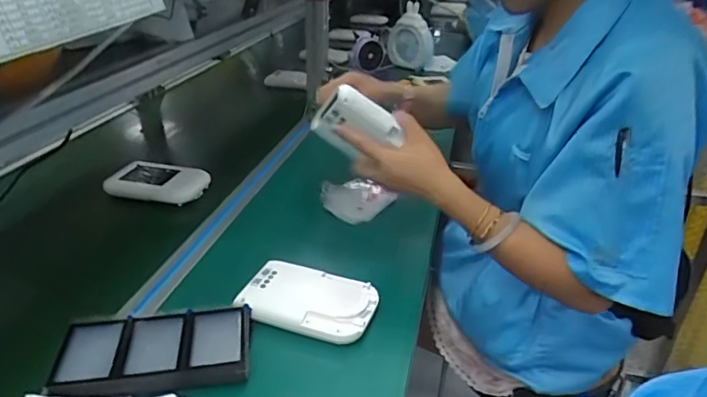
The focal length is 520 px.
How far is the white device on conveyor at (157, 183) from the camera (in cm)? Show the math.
Endpoints: (110, 176), (206, 189)
True size ≈ 16.0 cm
Size in pixels = sqrt((206 - 110)^2 + (189 - 176)^2) = 97 px
Distance from the camera = focal length * true size / size in pixels = 520 * 16.0 / 97 = 85.8 cm
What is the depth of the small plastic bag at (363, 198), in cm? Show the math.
Endpoints: (322, 183), (382, 211)
True size ≈ 10.4 cm
Size in pixels = sqrt((382 - 322)^2 + (211 - 183)^2) = 66 px
Distance from the camera = focal length * true size / size in pixels = 520 * 10.4 / 66 = 81.9 cm
